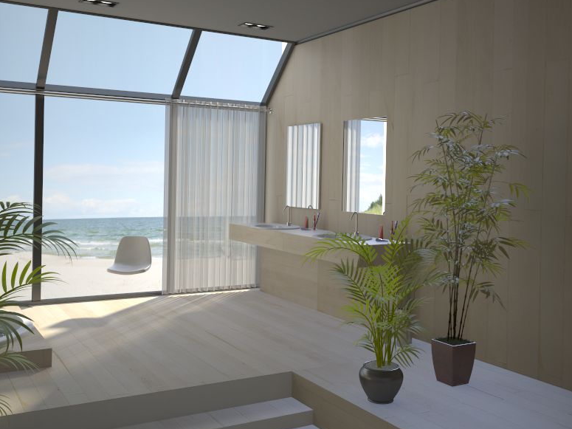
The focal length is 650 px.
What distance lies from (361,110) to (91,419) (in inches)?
139

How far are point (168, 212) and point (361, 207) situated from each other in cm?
214

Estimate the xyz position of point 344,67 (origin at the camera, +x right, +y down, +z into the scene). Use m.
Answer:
(0.56, -1.41, 6.19)

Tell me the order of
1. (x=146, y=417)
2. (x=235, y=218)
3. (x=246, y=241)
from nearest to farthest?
1. (x=146, y=417)
2. (x=246, y=241)
3. (x=235, y=218)

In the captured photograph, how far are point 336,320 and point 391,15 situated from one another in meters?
2.75

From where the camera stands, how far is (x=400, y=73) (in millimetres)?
5479

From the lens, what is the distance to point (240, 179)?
7355 mm

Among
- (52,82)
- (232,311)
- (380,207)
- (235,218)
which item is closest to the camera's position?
(380,207)

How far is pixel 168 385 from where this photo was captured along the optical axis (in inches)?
162

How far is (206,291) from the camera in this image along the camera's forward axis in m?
7.33

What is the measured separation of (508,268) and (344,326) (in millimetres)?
1716

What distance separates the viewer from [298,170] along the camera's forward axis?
6.91m

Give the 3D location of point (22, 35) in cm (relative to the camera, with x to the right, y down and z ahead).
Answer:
(-637, -432, 1568)

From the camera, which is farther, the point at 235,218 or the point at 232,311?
the point at 235,218

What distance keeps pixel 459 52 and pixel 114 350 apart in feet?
11.2

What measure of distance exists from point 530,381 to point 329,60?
140 inches

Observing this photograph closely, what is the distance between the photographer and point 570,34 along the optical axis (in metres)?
4.05

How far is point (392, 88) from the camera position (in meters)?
5.58

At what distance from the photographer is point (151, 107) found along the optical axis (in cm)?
1687

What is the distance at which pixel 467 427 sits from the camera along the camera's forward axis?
3.50 meters

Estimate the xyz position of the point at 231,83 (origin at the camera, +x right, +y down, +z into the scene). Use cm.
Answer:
(-146, -351, 1731)

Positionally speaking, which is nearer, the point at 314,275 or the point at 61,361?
the point at 61,361

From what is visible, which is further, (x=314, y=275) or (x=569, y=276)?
(x=314, y=275)
